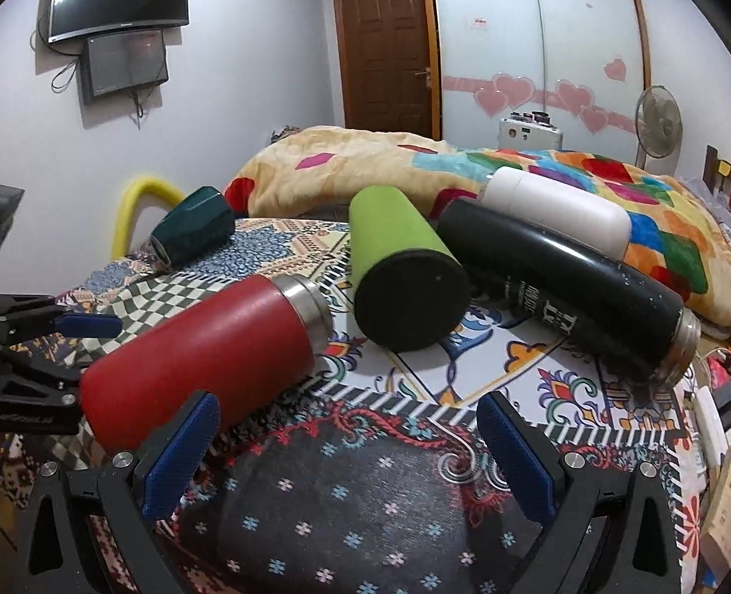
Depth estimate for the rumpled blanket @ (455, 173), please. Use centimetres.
51.0
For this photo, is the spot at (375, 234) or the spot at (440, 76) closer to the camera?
spot at (375, 234)
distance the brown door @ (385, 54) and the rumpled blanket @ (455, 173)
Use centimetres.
239.6
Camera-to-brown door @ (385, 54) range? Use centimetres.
202.7
